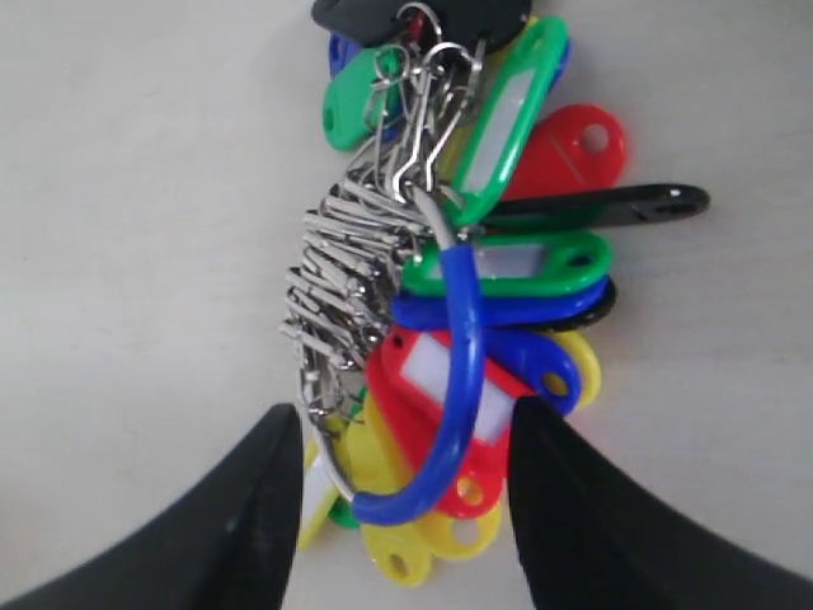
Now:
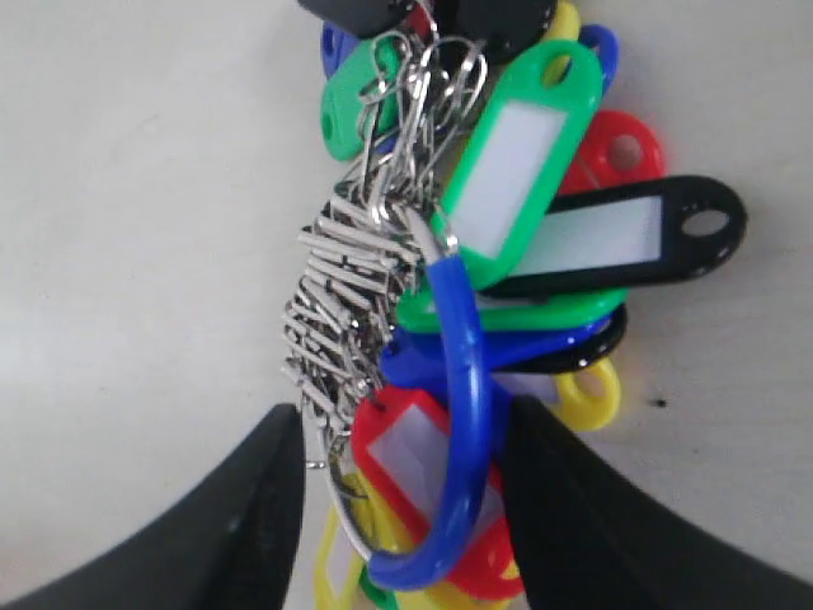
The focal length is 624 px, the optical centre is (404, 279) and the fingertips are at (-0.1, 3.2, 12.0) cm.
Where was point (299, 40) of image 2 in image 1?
[307, 46]
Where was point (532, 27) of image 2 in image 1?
[515, 25]
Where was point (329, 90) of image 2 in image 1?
[333, 88]
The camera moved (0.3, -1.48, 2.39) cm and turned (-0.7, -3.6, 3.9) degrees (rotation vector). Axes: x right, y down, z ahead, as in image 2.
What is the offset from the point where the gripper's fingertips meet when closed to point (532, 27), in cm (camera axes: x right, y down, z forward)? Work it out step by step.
Match in image 1: (515, 25)
Lens distortion: small
Without the rotation = (515, 25) rotated by (0.7, 3.6, -3.9) degrees = (538, 4)
Disparity in y = 4 − 27 = -23 px
Pixels from centre = 4 − 279 = -275 px
Depth = (focal length × move down − pixels from centre × move ahead) ÷ disparity = (624 × (-1.48) − (-275) × 2.39) ÷ (-23) = (-923.52 − (-657.25)) ÷ (-23) = -266.27 ÷ (-23) = 11.6 cm
Right of the camera = (x − centre x) × depth ÷ focal length = (532 − 404) × 11.6 ÷ 624 = 2.4 cm
Down from the camera = (y − centre y) × depth ÷ focal length = (27 − 279) × 11.6 ÷ 624 = -4.7 cm
From the fingertips = (right, down, depth) − fingertips = (2.4, -4.7, 11.6) − (-0.1, 3.2, 12.0) = (2.5, -7.9, -0.4) cm
Between the fingers? no
